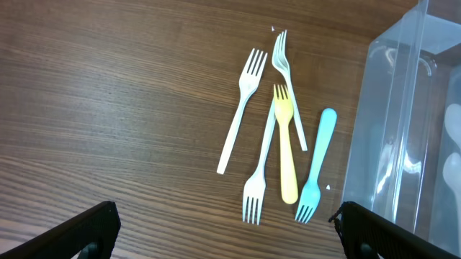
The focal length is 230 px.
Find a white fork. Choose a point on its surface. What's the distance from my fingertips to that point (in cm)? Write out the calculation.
Where the fingertips would meet: pixel (228, 212), depth ≈ 9.5 cm
White fork: pixel (250, 78), depth ≈ 31.7 cm
Forward = object depth - fingertip depth = 31.7 - 9.5 = 22.2 cm
Right of the fingertips ≈ 2.8 cm
Down from the fingertips ≈ -10.4 cm
Total distance = √(forward² + right² + down²) = √(22.2² + 2.8² + (-10.4)²) = 24.7 cm
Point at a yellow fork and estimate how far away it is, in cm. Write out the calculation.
Location: (282, 101)
Opposite edges: (282, 86), (291, 203)
Apparent span = √((291 - 282)² + (203 - 86)²) = 117 px
True span ≈ 15.6 cm
Depth = focal length · true span / apparent span = 230 · 15.6 / 117 = 30.7 cm
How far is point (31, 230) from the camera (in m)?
0.274
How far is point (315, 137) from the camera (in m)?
0.316
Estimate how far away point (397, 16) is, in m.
0.350
